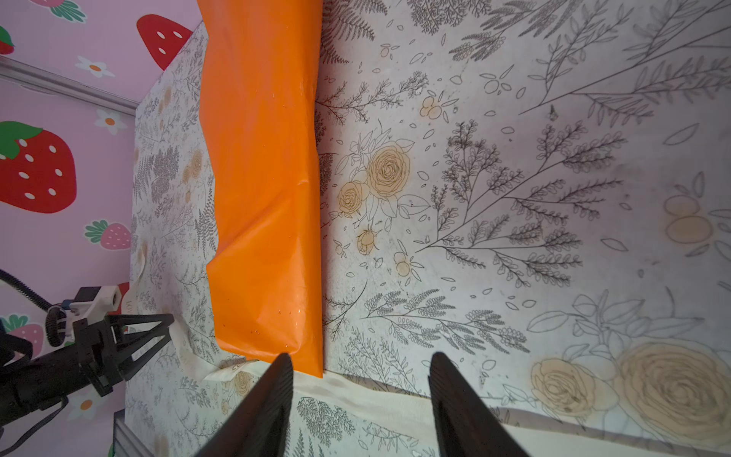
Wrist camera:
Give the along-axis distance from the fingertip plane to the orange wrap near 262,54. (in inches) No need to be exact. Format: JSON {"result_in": 8}
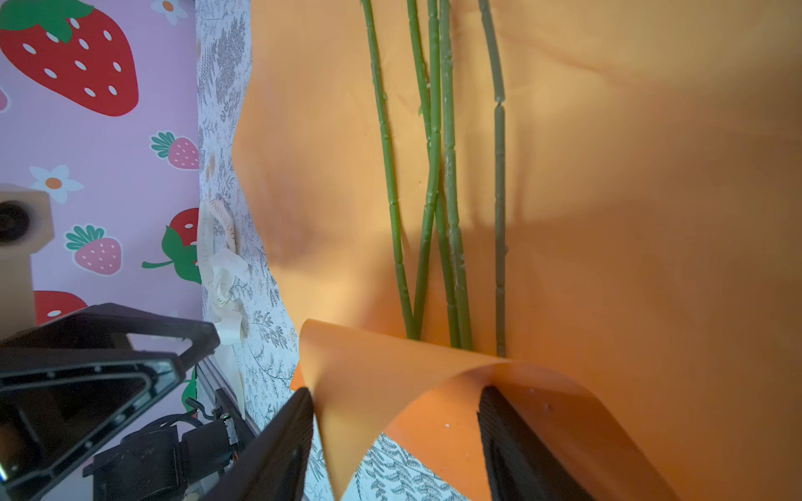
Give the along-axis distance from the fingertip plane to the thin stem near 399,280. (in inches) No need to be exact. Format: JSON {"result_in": 3}
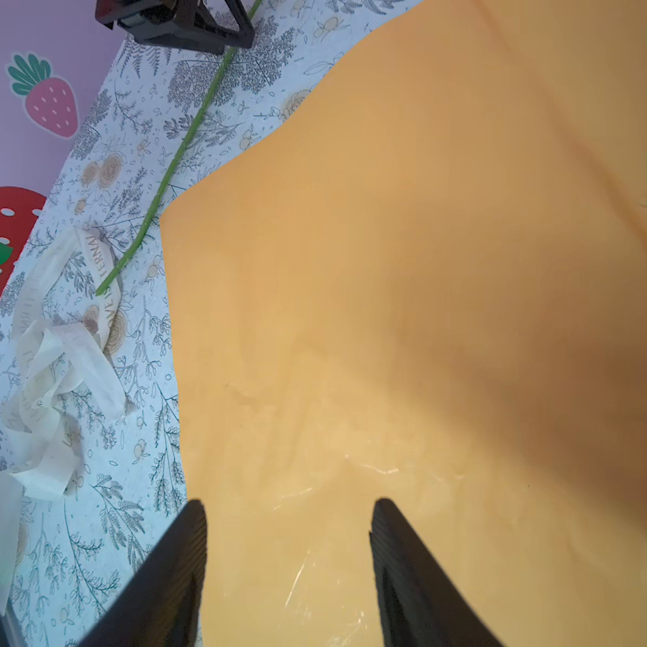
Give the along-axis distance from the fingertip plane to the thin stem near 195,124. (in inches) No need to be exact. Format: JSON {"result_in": 12}
